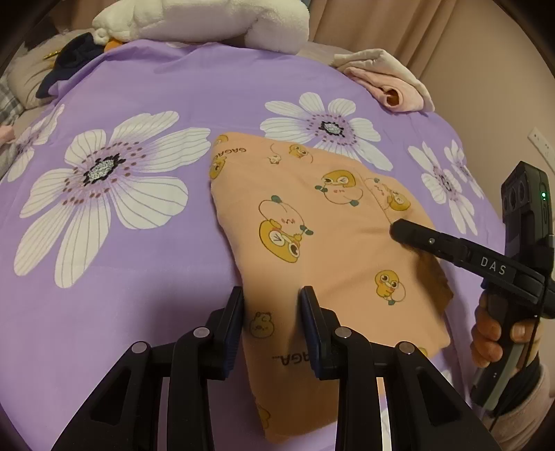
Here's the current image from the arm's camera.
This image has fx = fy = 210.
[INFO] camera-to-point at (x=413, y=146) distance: 37.3 centimetres
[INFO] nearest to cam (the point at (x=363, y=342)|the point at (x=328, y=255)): The point at (x=363, y=342)
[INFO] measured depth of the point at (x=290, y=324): 10.7 centimetres
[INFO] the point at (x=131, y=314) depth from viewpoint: 11.1 centimetres
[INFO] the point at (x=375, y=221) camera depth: 16.6 centimetres
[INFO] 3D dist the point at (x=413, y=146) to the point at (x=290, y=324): 46.9 centimetres
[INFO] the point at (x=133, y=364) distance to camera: 5.4 centimetres
